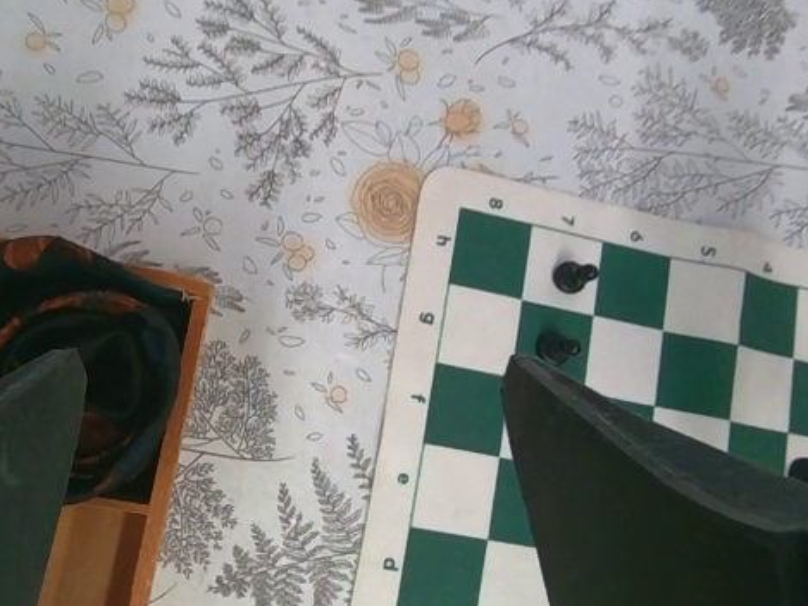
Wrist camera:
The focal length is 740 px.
Identify the one nearer the gripper fingertips: the black pawn at 574,276 or the board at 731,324.

Looks like the black pawn.

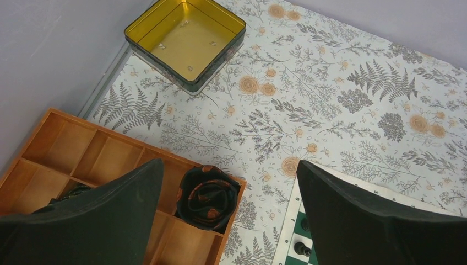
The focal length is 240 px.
Identify the one nearer the gripper fingertips: the black pawn at 302,249 or the wooden tray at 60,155.

Looks like the black pawn.

